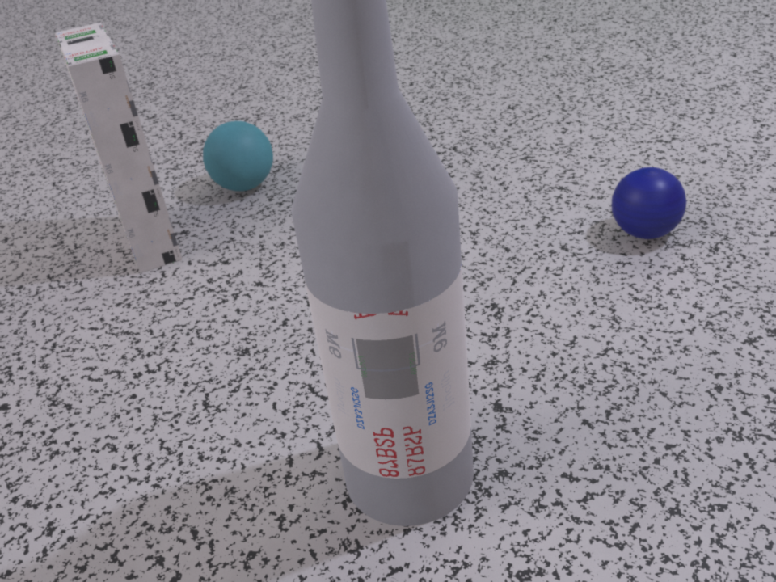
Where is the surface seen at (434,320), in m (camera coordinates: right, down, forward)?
(0.021, 0.014, 0.365)

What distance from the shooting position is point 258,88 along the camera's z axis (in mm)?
993

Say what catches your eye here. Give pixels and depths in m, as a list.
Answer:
- box (120, 143): 0.614 m

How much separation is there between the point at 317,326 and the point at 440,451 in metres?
0.10

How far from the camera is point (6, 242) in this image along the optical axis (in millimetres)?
745

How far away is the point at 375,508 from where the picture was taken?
0.44 metres

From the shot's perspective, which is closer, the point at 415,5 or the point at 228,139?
the point at 228,139

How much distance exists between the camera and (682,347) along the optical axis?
21.04 inches

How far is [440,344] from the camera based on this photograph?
375 millimetres

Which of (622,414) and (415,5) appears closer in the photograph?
(622,414)

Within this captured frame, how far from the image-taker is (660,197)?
1.979ft

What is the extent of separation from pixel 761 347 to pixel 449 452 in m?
0.25

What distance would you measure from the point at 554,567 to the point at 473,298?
235mm

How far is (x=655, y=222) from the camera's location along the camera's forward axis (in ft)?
2.00

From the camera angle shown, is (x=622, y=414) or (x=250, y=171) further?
(x=250, y=171)

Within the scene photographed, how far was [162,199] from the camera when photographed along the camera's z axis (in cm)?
65.1

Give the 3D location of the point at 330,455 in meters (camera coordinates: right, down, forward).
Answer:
(-0.036, 0.101, 0.489)

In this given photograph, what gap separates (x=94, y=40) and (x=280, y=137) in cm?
28.1
